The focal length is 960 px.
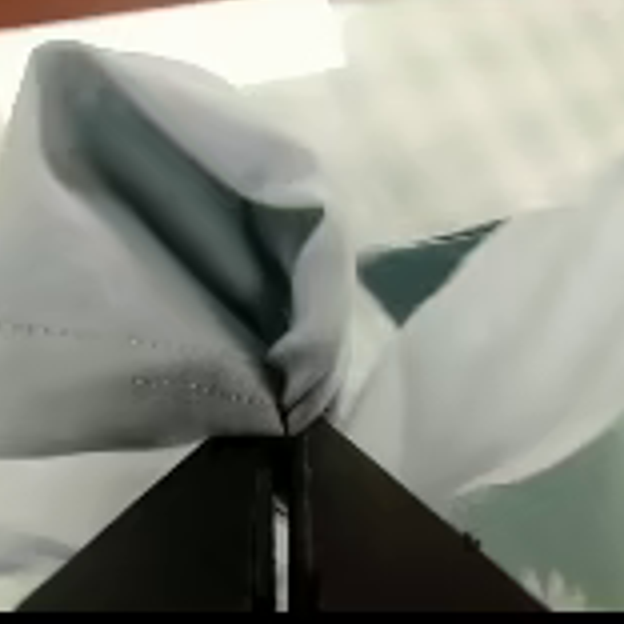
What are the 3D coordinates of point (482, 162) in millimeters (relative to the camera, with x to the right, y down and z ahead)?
(139, -123, 785)

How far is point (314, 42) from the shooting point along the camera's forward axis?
29.72 inches

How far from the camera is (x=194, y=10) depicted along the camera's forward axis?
72.1 cm

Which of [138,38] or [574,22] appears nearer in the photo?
[138,38]

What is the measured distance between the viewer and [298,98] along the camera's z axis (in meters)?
0.73

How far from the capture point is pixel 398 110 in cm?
76.8

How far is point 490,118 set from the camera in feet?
2.66

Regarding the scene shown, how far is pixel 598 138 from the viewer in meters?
0.86

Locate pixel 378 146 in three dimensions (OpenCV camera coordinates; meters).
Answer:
(0.051, -0.129, 0.744)

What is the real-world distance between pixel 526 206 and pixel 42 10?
1.324 feet

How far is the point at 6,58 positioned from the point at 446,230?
0.34 m

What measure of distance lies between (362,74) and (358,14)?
0.198 feet

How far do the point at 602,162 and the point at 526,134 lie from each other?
7.9 centimetres

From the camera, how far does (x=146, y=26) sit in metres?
0.69

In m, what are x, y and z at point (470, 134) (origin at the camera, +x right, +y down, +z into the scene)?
(0.130, -0.147, 0.792)

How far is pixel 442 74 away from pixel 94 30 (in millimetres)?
294

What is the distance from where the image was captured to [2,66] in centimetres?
63.0

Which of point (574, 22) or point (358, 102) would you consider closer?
point (358, 102)

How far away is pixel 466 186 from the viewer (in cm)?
76.7

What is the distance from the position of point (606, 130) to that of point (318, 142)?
0.30m

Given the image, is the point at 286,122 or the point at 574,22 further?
the point at 574,22
